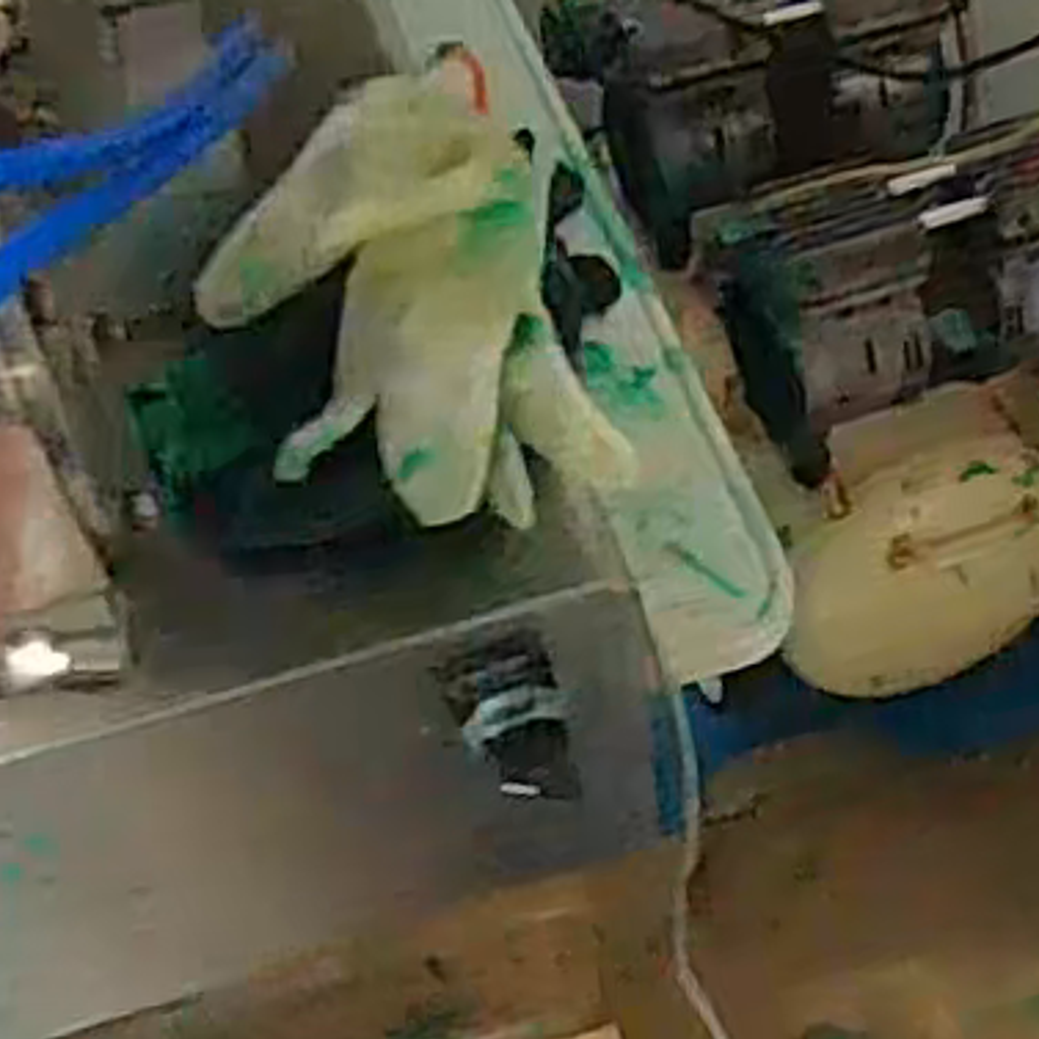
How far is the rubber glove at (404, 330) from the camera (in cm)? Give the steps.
Edges: (338, 103), (526, 530)
Real size ≈ 12.3 cm
Size in the image = √((526 - 338)² + (530 - 103)²) = 467 px
Focal length ≈ 1590 px
Depth = focal length · real size / size in the image = 1590 · 12.3 / 467 = 41.9 cm
